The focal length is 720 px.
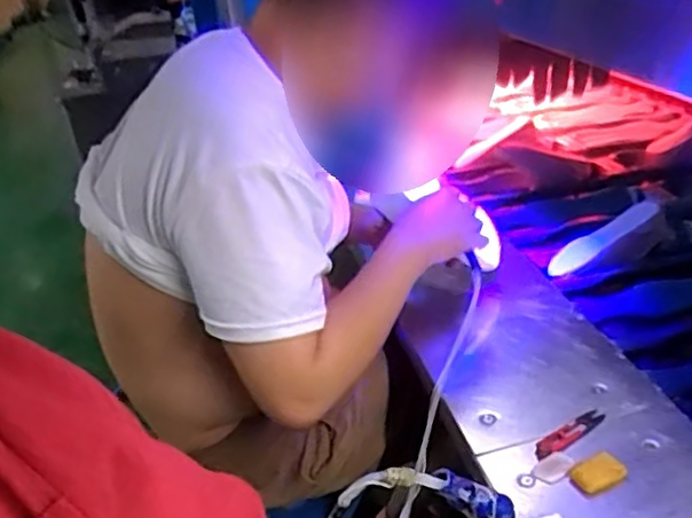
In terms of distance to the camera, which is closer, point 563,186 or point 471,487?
point 471,487

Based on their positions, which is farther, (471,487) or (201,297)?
(201,297)

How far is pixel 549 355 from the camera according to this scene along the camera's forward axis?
0.898 m

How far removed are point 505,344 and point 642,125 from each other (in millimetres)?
1254

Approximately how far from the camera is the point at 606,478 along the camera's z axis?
2.223ft

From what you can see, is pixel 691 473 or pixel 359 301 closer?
pixel 691 473

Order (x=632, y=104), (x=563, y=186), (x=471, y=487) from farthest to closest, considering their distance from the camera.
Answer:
1. (x=632, y=104)
2. (x=563, y=186)
3. (x=471, y=487)

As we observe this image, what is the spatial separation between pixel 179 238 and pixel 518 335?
1.530ft

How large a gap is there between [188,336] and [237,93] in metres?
0.268

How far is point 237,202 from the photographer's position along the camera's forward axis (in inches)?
28.55

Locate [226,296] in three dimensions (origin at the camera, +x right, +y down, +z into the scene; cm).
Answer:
(-12.1, 3.9, 74.1)

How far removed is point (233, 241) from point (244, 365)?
5.33 inches

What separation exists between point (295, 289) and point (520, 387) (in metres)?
0.319

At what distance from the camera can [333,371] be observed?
0.775 meters

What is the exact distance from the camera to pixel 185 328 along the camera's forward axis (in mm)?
816

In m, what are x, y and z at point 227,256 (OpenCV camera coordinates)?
(-0.117, -0.001, 0.728)

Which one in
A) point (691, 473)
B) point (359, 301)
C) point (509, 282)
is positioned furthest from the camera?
point (509, 282)

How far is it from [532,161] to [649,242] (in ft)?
1.496

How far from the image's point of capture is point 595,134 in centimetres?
192.4

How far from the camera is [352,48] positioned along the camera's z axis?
3.209ft

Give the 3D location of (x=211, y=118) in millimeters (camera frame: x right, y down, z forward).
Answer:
(-128, -132, 723)

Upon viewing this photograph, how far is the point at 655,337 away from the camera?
1.040m

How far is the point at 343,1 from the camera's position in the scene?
37.11 inches
